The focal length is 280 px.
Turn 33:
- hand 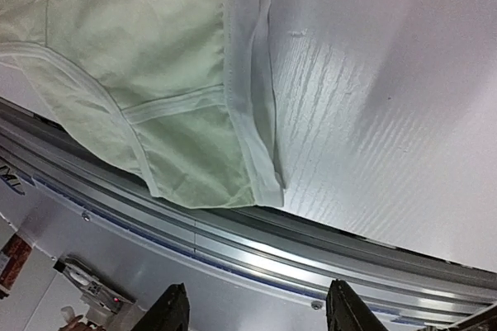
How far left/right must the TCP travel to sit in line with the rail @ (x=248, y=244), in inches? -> Left: 0.2 inches.
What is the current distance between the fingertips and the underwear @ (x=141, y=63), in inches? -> About 4.8 inches.
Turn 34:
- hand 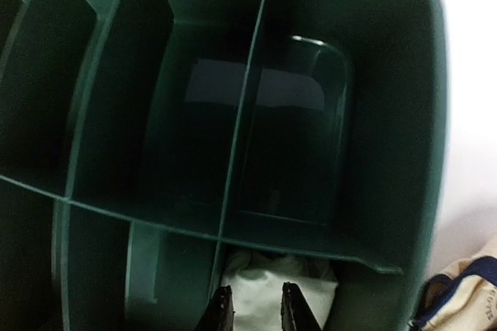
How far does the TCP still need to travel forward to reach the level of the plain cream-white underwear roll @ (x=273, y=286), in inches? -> About 0.6 inches.
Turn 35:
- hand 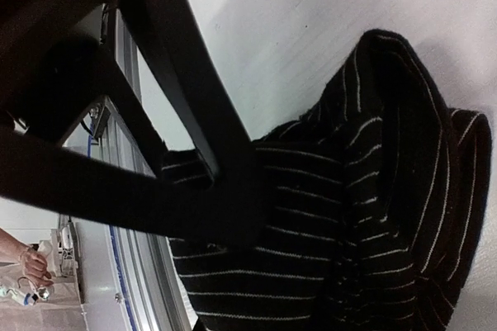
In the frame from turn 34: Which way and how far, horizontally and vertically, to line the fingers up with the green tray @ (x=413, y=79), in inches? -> Right: 2.4 inches and up: 2.8 inches.
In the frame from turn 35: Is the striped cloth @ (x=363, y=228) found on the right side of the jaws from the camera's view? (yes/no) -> Yes.
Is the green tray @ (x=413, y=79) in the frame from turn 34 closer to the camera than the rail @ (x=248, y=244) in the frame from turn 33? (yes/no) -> Yes.
